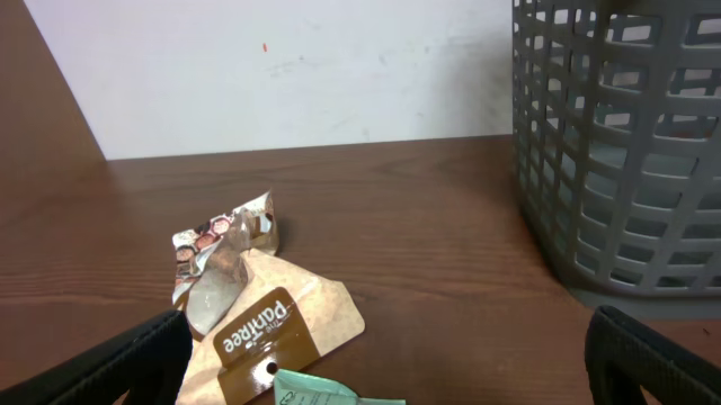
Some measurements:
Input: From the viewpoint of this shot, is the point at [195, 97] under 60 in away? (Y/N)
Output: Y
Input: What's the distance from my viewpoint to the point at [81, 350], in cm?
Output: Around 31.2 cm.
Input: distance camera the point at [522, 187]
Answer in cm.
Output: Roughly 38.9 cm from the viewpoint.
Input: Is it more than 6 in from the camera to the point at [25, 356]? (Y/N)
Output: Y
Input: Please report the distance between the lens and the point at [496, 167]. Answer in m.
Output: The depth is 0.510 m.
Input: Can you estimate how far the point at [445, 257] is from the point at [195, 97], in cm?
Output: Estimated: 49.3 cm.
